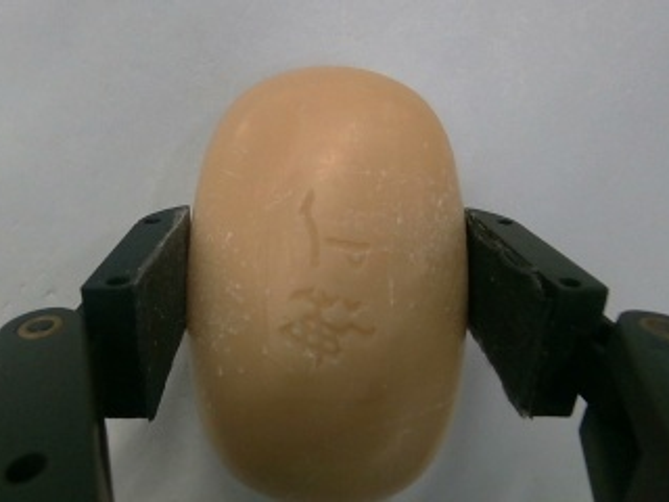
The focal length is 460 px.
### Ranking the soap bar near (327, 283) and the surface at (42, 254) by distance from the camera, which comes out farther?
the surface at (42, 254)

### What is the depth value of the surface at (304, 390)? Roughly is fine.
0.08 m

### Depth estimate for the surface at (467, 373), please. Roughly is fine.
0.12 m

### The surface at (149, 295) and the soap bar near (327, 283): distance? Roughly is fine.
0.03 m

### Now determine: the surface at (149, 295) or the surface at (506, 97), which is farther from the camera?
the surface at (506, 97)

### What's the z-distance of the surface at (565, 24) from the camera? Roughly is fine.
0.13 m

### From the camera, how far is the surface at (433, 88)? Roughly is fine.
0.12 m

